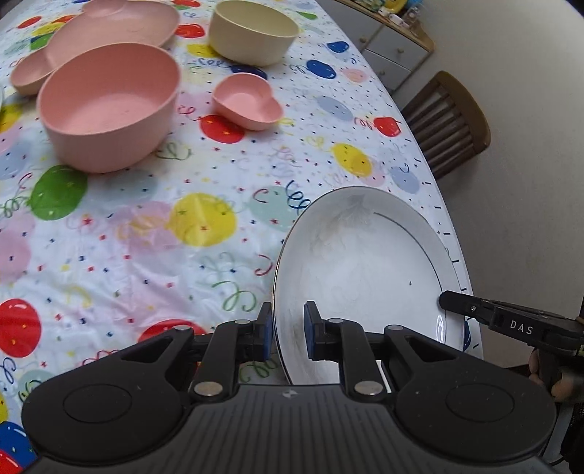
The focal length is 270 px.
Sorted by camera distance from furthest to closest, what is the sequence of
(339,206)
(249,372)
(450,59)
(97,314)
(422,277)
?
(450,59) > (422,277) > (339,206) > (249,372) > (97,314)

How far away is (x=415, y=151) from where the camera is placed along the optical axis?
14.17 inches

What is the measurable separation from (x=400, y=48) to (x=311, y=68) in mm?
816

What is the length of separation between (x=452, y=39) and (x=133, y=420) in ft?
4.289

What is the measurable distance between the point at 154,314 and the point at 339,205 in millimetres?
141

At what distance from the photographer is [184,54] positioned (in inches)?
9.56

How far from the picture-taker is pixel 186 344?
8.3cm

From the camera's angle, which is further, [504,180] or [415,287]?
[504,180]

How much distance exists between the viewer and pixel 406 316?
0.195 metres

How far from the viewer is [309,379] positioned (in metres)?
0.142

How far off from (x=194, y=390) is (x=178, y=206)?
5.85 inches

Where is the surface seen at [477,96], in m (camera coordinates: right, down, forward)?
(0.696, -0.542, 0.718)

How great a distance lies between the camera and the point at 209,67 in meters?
0.251

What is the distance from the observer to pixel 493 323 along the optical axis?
15.3 cm

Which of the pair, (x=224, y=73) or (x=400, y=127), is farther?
(x=400, y=127)

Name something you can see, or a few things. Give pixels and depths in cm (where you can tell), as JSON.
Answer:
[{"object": "small heart-shaped pink bowl", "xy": [248, 100], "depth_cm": 24.9}, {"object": "tabletop", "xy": [153, 233], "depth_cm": 16.6}, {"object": "cream bowl", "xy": [253, 31], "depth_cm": 22.3}, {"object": "pink eared tray", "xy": [109, 32]}]

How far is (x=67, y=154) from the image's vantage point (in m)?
0.132

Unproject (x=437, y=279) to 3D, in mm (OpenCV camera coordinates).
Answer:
(130, 32, 213)
